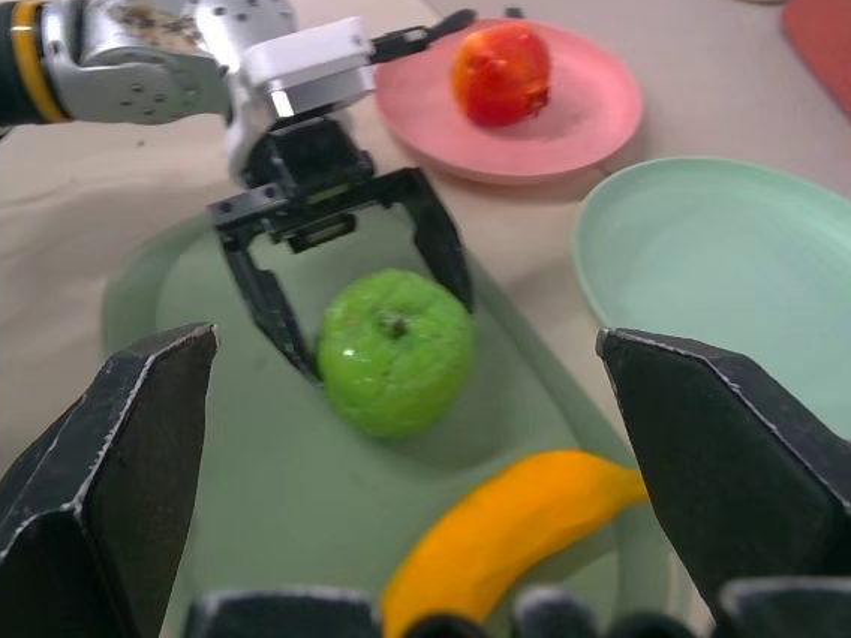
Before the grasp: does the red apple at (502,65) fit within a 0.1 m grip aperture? yes
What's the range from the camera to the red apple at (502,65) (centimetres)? The camera is 39.4 cm from the red apple at (502,65).
